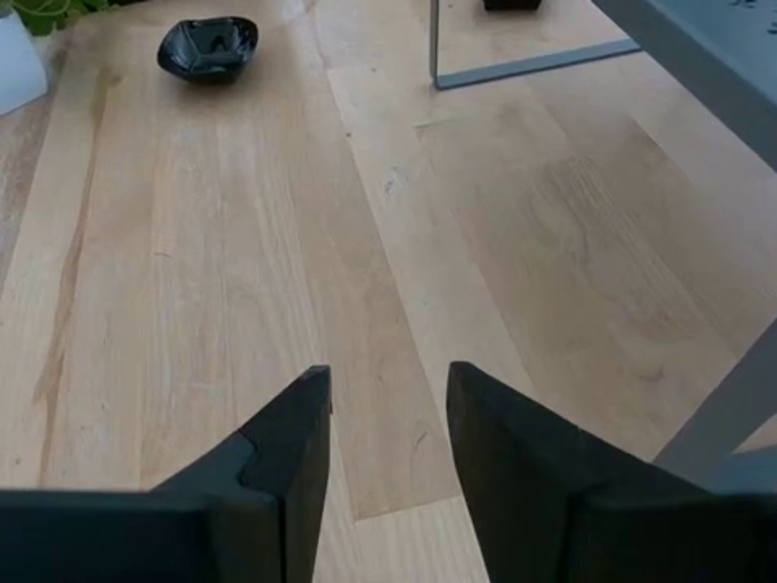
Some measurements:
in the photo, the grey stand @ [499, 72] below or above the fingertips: above
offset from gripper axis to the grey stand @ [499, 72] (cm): right 12, up 8
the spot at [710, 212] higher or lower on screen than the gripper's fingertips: higher
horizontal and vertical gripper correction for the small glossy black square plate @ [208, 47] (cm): left 12, up 10
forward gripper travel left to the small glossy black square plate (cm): 38
